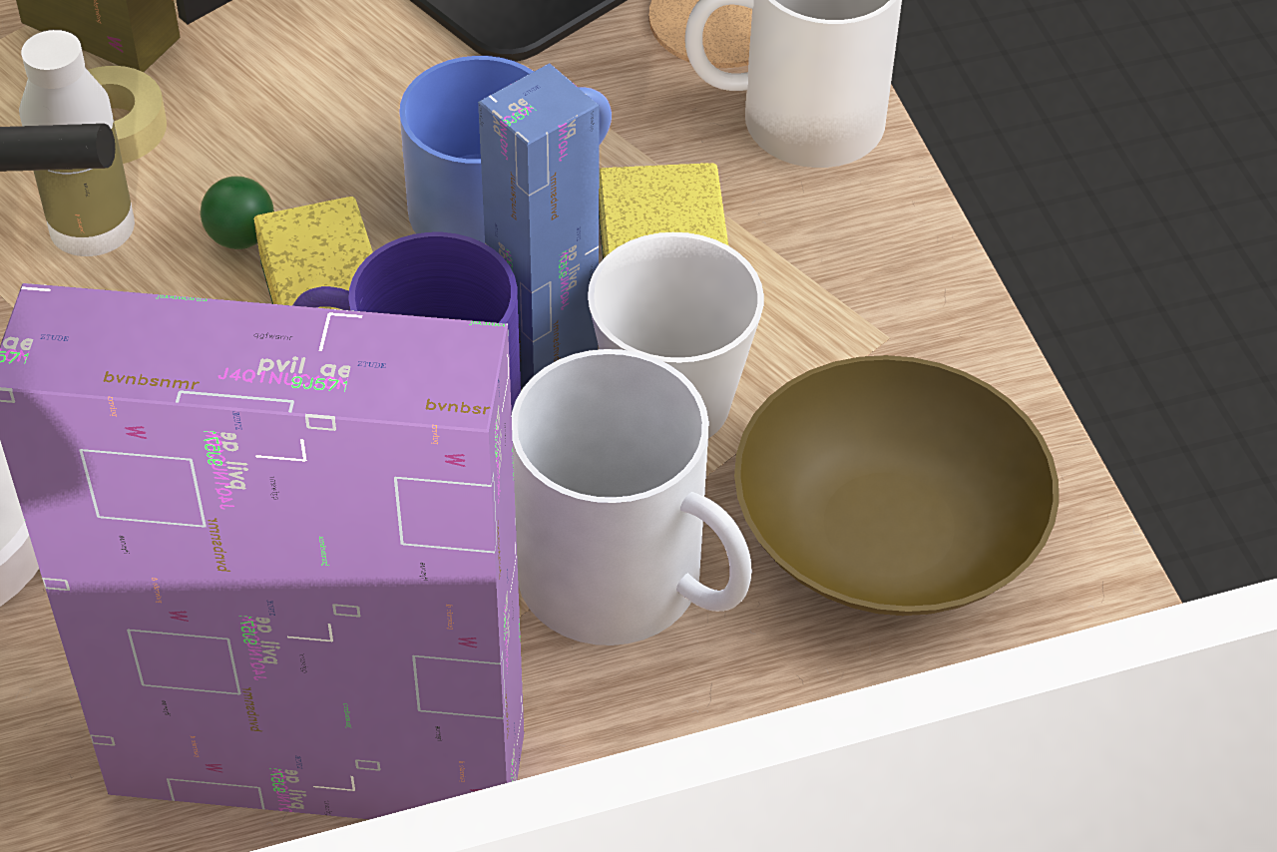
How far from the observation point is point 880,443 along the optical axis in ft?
4.000

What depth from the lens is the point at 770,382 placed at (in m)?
1.254

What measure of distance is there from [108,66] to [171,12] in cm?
5.3

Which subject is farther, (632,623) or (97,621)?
(632,623)

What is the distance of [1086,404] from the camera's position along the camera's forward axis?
7.696ft

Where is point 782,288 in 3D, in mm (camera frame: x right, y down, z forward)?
(78, -75, 1297)

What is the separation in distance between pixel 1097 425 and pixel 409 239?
128.5 cm

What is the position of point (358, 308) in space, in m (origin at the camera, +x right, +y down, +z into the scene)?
(-0.137, -0.058, 1.170)

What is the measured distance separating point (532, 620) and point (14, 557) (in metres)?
0.250

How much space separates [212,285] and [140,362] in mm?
422

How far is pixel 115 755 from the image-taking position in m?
1.063

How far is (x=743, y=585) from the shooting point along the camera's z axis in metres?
1.098

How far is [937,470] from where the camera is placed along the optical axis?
3.979 feet

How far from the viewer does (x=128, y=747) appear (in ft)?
3.465

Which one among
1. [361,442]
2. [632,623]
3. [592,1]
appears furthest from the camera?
[592,1]

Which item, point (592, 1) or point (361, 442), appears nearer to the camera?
point (361, 442)

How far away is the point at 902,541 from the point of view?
3.889 feet
